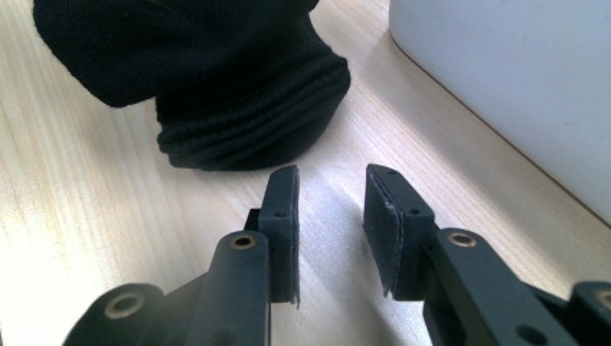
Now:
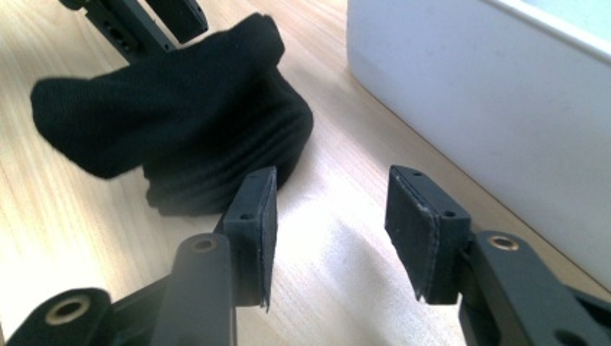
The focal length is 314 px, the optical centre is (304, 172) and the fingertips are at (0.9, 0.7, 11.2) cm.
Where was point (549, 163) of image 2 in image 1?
out of view
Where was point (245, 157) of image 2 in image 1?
[272, 108]
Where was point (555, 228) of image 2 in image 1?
out of view
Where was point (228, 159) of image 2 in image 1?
[253, 108]
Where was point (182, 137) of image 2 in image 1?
[204, 69]
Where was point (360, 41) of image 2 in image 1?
out of view
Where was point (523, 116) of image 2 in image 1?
out of view
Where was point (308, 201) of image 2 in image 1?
[342, 171]
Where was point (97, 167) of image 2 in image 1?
[102, 89]
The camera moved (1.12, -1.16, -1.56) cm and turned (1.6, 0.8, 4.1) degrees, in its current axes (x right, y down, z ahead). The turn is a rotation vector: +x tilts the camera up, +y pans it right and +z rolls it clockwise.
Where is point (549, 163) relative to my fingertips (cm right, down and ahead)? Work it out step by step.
In image 1: out of view, so can't triangulate
Depth by eye ≈ 10.5 cm
Right of the camera = (x - centre x) × depth / focal length = (549 - 304) × 10.5 / 314 = 8.2 cm
Down from the camera = (y - centre y) × depth / focal length = (163 - 172) × 10.5 / 314 = -0.3 cm
Offset = (right, down, depth) - fingertips = (8.2, -0.3, 10.5) - (0.9, 0.7, 11.2) = (7.3, -1.0, -0.7) cm
If I closed now, would that point be between the fingertips? no
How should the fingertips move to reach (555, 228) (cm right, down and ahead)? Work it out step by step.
In image 1: out of view, so can't triangulate
Depth by eye ≈ 11.9 cm
Right of the camera = (x - centre x) × depth / focal length = (555 - 304) × 11.9 / 314 = 9.5 cm
Down from the camera = (y - centre y) × depth / focal length = (228 - 172) × 11.9 / 314 = 2.1 cm
Offset = (right, down, depth) - fingertips = (9.5, 2.1, 11.9) - (0.9, 0.7, 11.2) = (8.6, 1.4, 0.7) cm
If I closed now, would that point be between the fingertips? no
